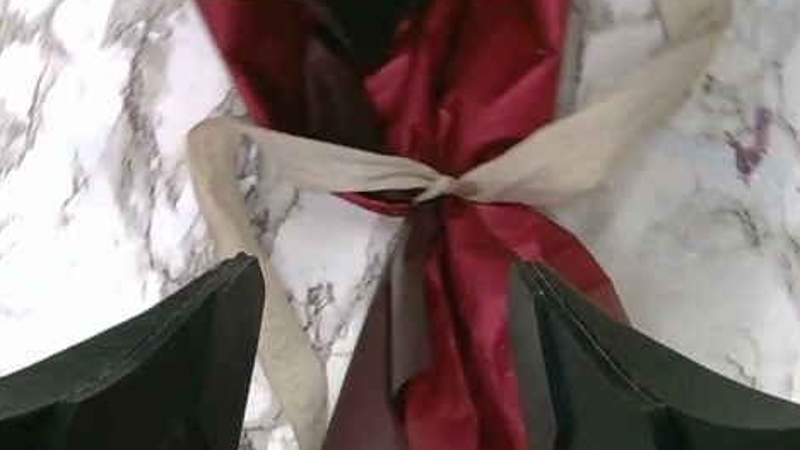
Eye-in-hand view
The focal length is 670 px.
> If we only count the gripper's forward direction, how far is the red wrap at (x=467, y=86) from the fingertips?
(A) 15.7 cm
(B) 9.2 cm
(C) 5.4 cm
(B)
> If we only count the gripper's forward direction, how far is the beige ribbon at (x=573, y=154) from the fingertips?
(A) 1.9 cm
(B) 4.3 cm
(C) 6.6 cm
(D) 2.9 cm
(C)
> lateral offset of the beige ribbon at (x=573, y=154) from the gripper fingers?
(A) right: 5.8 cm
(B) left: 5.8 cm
(A)
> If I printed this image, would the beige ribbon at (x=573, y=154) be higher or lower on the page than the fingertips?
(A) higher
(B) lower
(A)
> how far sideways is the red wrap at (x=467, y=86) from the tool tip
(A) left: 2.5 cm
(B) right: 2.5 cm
(B)
